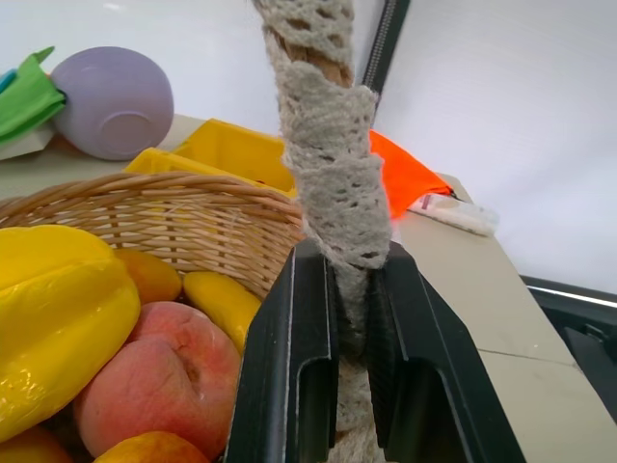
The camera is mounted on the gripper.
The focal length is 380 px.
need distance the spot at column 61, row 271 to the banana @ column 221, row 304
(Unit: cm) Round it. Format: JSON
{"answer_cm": 9}
